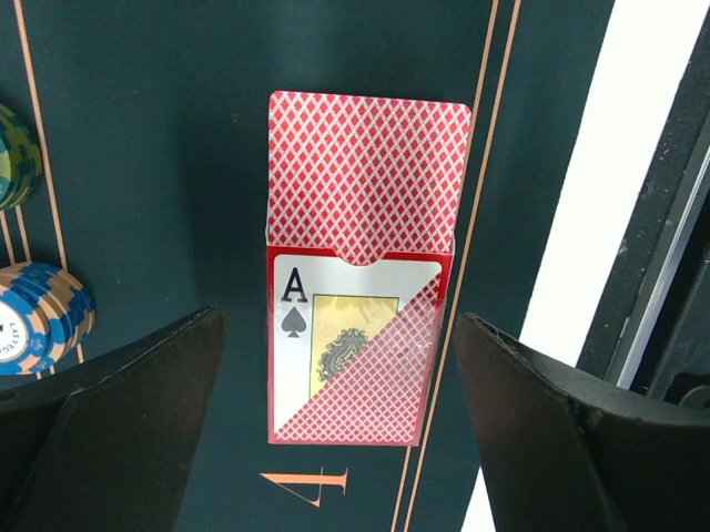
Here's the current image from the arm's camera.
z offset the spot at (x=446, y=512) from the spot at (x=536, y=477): 15cm
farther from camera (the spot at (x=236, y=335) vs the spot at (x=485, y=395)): the spot at (x=236, y=335)
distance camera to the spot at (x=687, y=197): 18cm
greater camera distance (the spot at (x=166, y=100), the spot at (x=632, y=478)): the spot at (x=166, y=100)
